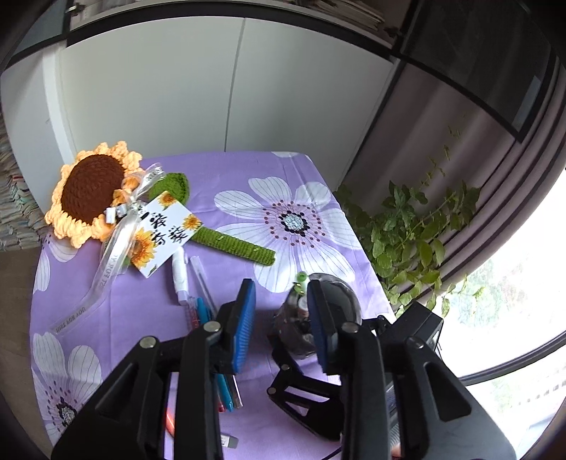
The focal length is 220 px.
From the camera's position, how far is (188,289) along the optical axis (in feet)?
0.829

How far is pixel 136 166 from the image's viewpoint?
29.7cm

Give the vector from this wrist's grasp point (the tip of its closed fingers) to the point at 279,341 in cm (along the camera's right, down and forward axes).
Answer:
(-0.5, 7.8, 7.0)

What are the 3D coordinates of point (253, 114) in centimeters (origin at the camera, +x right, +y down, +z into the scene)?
(-9.2, -35.4, 59.0)

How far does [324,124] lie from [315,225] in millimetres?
497

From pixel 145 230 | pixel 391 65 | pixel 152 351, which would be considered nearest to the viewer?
pixel 152 351

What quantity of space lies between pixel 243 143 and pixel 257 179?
1.077 feet

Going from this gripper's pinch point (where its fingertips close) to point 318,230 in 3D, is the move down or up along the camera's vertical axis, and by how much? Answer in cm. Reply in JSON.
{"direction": "up", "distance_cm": 3.6}

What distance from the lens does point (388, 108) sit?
2.247 ft

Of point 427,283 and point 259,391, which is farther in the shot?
point 427,283

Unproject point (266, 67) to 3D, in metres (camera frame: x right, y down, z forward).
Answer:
(-0.048, -0.450, 0.469)

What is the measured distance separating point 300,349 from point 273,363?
0.234ft

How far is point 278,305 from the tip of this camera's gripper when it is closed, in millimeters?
154

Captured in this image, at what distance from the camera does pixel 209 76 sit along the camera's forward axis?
0.442 metres

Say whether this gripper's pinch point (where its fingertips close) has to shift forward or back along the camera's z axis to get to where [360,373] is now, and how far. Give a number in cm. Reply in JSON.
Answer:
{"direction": "back", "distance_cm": 7.6}

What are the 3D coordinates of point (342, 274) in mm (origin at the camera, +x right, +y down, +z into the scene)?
(91, 67, 324)

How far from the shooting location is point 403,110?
2.058 ft

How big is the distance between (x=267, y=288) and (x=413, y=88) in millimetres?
813

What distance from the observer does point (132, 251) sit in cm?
22.8

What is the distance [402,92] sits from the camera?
0.601 metres

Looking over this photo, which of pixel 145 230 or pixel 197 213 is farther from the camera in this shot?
pixel 197 213

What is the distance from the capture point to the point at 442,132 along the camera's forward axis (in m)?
0.503

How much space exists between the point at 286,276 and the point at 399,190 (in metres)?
0.384

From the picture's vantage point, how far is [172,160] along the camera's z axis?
39.0cm

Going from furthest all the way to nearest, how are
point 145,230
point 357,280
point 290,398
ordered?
point 357,280, point 145,230, point 290,398

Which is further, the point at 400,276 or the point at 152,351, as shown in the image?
the point at 400,276

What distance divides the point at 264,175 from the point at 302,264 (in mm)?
204
